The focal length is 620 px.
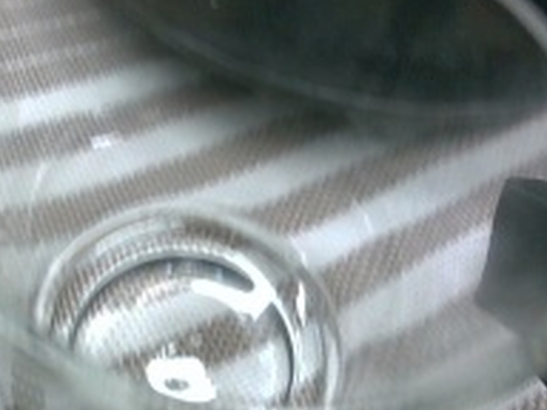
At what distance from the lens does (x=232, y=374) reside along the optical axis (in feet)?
0.400

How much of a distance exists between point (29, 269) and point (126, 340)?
25 millimetres

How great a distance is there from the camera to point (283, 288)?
0.437 feet

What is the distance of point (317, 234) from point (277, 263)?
0.047ft

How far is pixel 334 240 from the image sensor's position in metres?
0.146

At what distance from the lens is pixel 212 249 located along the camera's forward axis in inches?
5.34

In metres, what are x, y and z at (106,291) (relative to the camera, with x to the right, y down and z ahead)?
(-0.034, 0.018, 0.123)

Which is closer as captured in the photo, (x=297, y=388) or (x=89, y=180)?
(x=297, y=388)

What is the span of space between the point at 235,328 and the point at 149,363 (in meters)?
0.020

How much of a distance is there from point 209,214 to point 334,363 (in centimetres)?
4.4

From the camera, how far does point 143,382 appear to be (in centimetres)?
12.4

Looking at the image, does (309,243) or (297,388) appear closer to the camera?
(297,388)

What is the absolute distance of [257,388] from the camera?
0.122 metres

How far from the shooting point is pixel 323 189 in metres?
0.157

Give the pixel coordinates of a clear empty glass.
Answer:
(246, 206)

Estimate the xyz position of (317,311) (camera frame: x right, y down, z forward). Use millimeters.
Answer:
(9, 22, 131)

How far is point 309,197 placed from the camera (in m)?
0.155

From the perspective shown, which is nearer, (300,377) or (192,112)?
(300,377)
